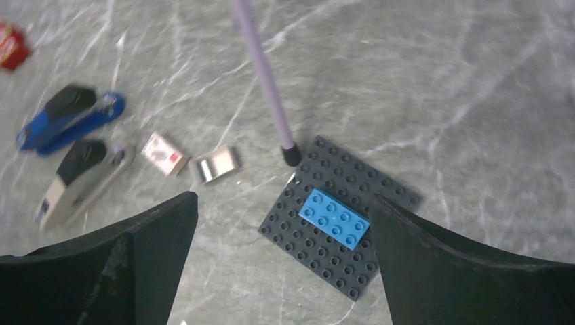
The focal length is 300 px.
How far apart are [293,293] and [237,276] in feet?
0.22

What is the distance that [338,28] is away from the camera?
1.127ft

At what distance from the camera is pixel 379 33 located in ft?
1.09

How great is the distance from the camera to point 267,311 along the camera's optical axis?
1.075ft

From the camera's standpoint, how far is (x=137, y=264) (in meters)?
0.09

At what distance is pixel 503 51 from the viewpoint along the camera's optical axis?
11.87 inches

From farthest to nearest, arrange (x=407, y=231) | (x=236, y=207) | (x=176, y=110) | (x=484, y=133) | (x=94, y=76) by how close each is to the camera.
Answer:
(x=94, y=76)
(x=176, y=110)
(x=236, y=207)
(x=484, y=133)
(x=407, y=231)

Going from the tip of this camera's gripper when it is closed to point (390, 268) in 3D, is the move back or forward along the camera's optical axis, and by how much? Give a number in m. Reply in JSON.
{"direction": "back", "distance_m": 0.035}

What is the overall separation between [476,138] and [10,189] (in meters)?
0.62

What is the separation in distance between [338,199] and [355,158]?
1.89 inches

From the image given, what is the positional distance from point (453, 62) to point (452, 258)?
0.998ft

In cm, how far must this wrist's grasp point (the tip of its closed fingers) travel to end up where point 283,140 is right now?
16.2

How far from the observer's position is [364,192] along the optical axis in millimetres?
306

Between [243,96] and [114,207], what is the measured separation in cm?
22.7

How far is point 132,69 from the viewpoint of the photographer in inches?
15.88

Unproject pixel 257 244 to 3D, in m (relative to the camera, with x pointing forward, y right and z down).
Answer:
(0.338, -0.041, 0.096)

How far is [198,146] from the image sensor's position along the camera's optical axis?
36.8 cm

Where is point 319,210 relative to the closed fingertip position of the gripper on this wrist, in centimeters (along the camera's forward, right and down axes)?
(14.6, 3.2, 3.1)

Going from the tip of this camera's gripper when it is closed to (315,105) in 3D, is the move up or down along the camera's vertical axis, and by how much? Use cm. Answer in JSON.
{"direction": "up", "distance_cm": 8.2}

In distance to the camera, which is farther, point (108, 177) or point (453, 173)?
point (108, 177)

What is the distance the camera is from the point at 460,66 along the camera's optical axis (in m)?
0.31

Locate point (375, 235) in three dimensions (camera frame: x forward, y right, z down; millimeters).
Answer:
(136, 38, 35)

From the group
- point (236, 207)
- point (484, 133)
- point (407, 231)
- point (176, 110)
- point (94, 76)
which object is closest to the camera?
point (407, 231)

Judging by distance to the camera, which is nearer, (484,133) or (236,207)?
(484,133)

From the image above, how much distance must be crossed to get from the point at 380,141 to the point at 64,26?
491 millimetres

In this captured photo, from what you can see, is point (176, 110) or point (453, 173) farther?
point (176, 110)

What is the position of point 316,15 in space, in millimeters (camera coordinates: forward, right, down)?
(351, 28, -174)
